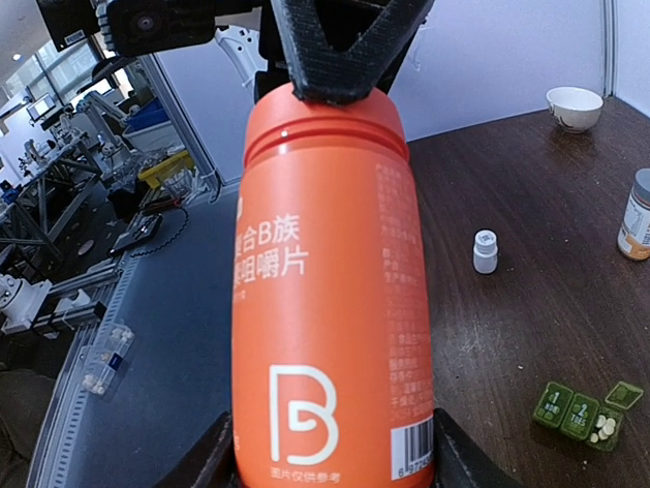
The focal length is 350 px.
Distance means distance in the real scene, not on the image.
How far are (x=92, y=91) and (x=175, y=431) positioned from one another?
1.195 metres

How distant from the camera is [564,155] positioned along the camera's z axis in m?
0.502

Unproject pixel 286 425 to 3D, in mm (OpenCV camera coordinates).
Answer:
(-8, 36, 64)

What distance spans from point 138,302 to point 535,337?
628mm

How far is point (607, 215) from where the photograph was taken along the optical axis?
1.269 ft

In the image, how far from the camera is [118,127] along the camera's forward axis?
3.741ft

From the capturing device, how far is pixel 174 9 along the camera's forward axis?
12.2 cm

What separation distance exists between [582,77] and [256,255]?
3.079 feet

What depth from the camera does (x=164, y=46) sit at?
0.135m

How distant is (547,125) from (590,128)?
0.095 m

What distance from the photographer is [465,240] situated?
0.451 meters

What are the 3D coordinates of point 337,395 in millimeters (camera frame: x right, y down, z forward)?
(2, 30, 65)

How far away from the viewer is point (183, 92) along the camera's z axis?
647 millimetres

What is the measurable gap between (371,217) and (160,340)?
51.8cm

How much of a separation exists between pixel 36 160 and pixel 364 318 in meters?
3.944

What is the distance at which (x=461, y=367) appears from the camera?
0.330 m

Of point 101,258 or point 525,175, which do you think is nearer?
point 525,175

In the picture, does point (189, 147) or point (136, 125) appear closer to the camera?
point (189, 147)

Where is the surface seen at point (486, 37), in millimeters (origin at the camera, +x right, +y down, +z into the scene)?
(334, -428, 588)

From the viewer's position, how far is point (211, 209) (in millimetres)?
734

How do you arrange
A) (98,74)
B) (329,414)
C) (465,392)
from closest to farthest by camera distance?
(329,414) → (465,392) → (98,74)

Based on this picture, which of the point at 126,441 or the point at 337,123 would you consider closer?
the point at 337,123

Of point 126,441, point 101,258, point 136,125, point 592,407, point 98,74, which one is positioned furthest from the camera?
point 101,258
